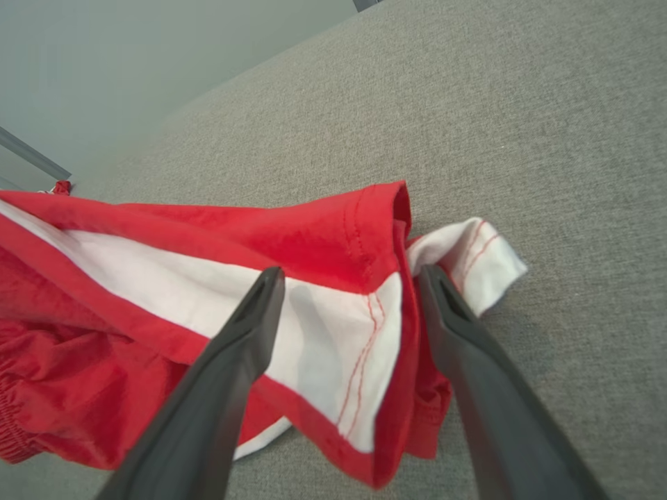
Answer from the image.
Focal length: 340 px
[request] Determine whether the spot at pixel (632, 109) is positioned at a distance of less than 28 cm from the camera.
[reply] Yes.
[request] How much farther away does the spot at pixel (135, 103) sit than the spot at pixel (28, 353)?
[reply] 57.1 cm.
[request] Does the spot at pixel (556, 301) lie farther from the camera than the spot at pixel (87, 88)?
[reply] No.
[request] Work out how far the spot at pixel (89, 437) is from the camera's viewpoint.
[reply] 16.9 cm.
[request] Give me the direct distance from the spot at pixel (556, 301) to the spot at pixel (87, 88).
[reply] 92.8 cm.
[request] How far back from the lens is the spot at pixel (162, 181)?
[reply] 33.4 cm.
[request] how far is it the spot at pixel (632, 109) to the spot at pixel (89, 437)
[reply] 30.0 cm.
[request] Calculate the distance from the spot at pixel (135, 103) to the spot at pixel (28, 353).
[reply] 73.8 cm.
